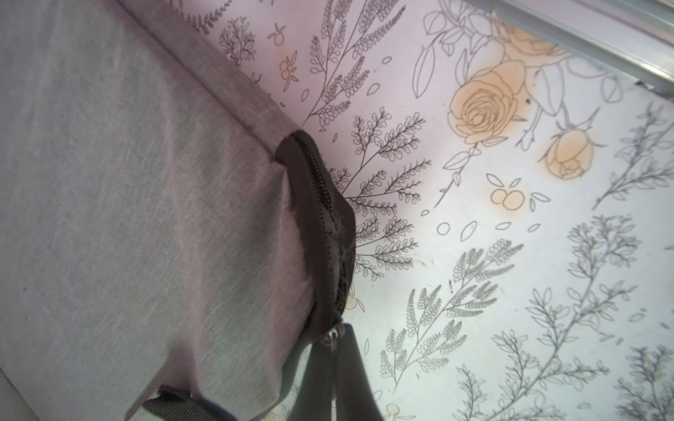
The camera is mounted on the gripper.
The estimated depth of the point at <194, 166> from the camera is 11.6cm.
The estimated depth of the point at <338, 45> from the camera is 11.9cm.
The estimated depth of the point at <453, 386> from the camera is 13.7cm.
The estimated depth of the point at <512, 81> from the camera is 10.2cm.
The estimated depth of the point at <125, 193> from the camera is 14.0cm.
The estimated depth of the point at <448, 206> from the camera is 12.0cm.
